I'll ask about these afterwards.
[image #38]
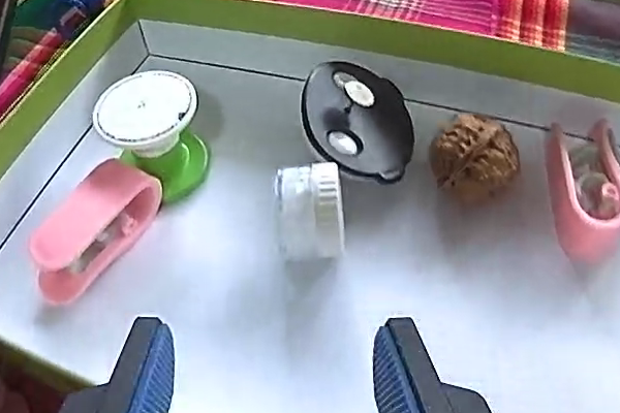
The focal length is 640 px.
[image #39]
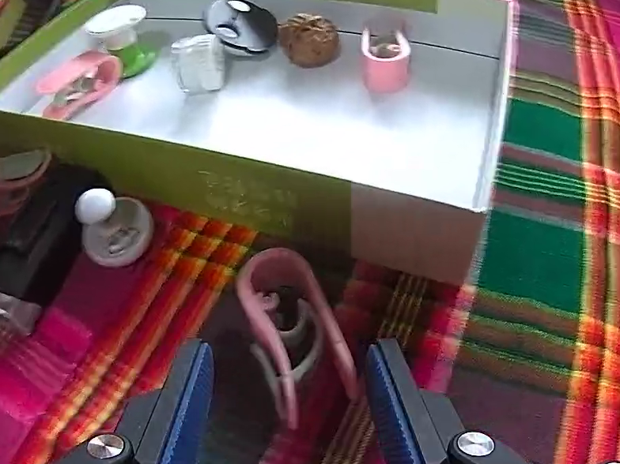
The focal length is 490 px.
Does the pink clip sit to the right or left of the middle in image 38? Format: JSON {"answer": "left"}
